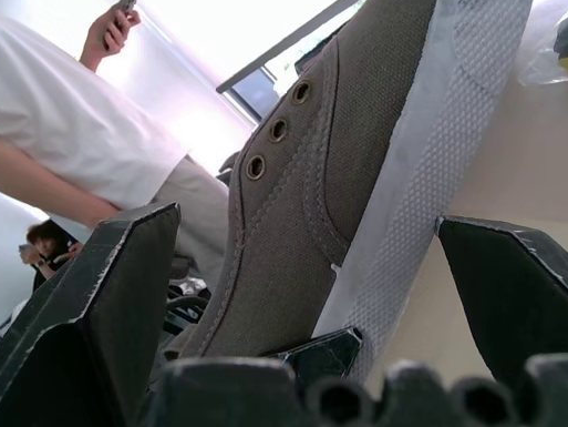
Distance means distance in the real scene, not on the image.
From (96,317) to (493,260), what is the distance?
0.224 ft

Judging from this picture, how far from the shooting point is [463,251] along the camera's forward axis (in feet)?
0.303

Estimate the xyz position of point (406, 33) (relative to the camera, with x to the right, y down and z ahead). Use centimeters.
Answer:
(2.9, -4.2, 10.2)

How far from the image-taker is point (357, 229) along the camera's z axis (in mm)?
107

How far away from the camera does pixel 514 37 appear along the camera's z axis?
9.5 centimetres

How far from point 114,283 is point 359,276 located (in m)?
0.059

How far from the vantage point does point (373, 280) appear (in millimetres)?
105

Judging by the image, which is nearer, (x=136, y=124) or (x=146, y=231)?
(x=146, y=231)

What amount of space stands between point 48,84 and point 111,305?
96.3cm

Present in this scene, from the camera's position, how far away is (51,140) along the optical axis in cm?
87.1

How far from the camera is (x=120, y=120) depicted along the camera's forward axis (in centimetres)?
94.0

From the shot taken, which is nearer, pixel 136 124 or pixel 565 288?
pixel 565 288

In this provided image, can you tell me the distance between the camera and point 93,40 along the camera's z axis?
3.223 feet

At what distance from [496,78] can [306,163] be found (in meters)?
0.048

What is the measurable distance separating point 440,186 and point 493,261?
1.02 inches

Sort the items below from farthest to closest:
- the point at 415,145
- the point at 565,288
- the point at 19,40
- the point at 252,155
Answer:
the point at 19,40, the point at 252,155, the point at 415,145, the point at 565,288

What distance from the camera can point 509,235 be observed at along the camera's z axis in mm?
76

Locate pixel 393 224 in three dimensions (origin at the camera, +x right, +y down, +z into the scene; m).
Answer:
(0.026, 0.003, 0.102)

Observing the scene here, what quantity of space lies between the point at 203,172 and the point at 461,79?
932 mm

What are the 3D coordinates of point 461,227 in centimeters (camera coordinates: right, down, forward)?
(3.8, 0.3, 9.4)

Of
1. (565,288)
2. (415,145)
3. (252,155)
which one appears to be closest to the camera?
(565,288)

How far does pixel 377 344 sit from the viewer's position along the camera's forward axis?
0.107m

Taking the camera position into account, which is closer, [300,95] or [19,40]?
[300,95]
